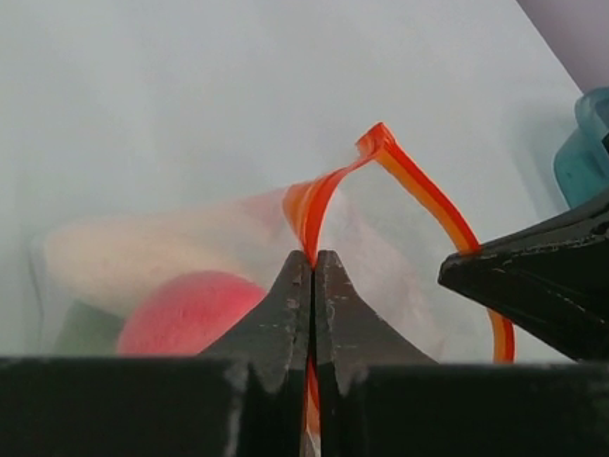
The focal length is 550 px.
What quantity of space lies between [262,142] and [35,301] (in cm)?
22.9

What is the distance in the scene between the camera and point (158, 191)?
0.437 metres

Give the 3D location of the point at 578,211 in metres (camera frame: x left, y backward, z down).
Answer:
(-0.127, -0.249, -0.008)

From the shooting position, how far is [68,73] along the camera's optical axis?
463mm

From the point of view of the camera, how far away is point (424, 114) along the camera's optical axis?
1.973ft

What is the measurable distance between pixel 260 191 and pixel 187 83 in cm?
12.8

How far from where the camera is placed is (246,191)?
0.467m

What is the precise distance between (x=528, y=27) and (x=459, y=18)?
13.3 centimetres

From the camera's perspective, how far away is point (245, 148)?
1.607ft

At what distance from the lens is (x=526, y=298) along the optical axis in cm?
25.7

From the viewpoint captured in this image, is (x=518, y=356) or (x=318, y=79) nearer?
(x=518, y=356)

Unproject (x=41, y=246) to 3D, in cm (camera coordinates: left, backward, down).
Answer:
(18.2, -38.5, 1.2)

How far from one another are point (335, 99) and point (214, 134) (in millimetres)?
145

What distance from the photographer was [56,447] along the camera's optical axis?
1.28 inches

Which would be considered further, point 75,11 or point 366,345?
point 75,11

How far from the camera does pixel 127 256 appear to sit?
0.384 metres

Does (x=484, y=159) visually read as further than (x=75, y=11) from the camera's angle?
Yes
